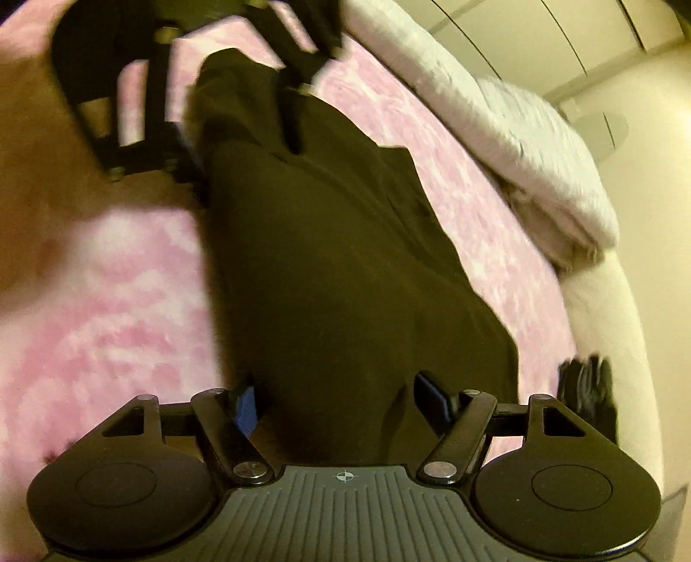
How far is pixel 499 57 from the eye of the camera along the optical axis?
1324 millimetres

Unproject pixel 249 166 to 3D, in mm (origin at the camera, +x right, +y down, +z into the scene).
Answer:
(-45, -72, 163)

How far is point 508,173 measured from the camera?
0.672 meters

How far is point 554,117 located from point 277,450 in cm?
130.8

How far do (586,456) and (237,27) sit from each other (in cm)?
46.5

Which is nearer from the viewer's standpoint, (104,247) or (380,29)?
(104,247)

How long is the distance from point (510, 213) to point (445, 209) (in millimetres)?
456

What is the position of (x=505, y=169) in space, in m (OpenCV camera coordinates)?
(0.431, -0.313, 0.667)

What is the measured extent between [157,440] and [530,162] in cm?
86.3

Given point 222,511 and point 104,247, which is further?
point 104,247

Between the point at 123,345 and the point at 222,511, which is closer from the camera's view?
the point at 222,511

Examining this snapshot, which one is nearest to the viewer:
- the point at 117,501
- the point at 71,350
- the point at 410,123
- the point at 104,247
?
the point at 117,501

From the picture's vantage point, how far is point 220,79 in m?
0.194

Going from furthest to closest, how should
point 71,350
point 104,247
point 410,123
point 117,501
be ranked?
point 410,123 > point 104,247 > point 71,350 > point 117,501

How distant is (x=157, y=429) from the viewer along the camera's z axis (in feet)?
0.218

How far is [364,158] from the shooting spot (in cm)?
25.6

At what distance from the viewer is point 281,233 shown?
0.506 feet

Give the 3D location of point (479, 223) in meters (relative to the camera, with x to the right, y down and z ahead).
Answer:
(0.262, -0.129, 0.517)

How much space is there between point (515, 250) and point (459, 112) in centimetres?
33.3

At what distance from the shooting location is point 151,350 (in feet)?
0.425

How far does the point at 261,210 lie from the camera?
0.508 ft

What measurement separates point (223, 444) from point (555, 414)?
0.293ft

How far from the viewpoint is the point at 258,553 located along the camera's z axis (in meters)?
0.035
